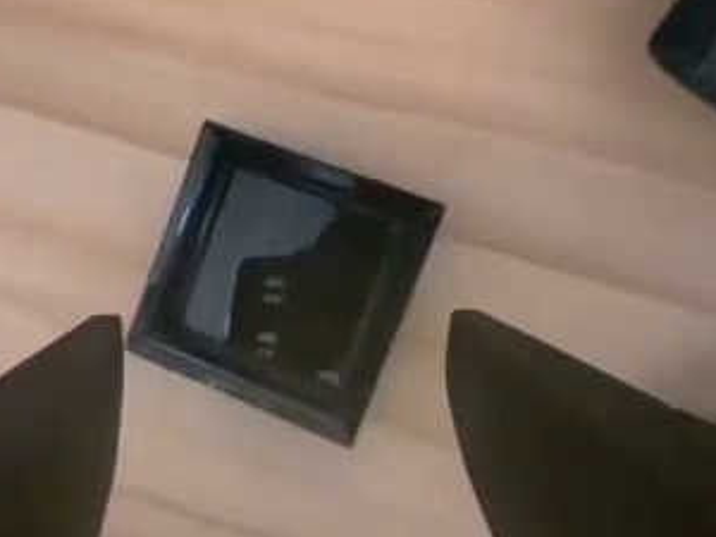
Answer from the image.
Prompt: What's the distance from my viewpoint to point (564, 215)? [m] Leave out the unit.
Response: 0.203

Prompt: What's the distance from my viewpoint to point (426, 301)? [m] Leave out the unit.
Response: 0.206

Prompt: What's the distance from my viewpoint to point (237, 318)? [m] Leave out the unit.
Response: 0.200

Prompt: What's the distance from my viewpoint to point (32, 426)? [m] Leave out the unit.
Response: 0.067

